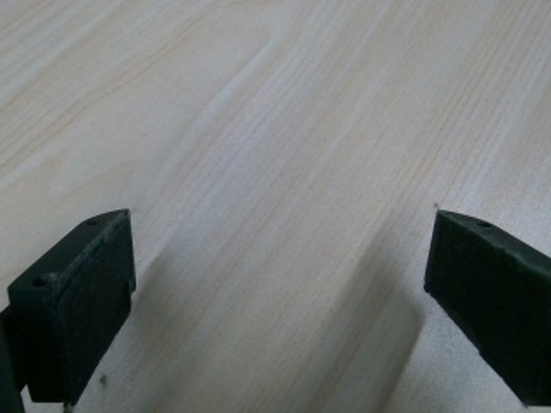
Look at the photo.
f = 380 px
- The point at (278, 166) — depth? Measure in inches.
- approx. 4.9 in
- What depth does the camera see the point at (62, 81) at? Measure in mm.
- approx. 131 mm
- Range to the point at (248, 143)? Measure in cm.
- approx. 12.6 cm
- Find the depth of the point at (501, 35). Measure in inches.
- approx. 5.9 in
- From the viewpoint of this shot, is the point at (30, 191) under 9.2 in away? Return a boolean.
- true
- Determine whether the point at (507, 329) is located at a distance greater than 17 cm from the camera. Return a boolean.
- false
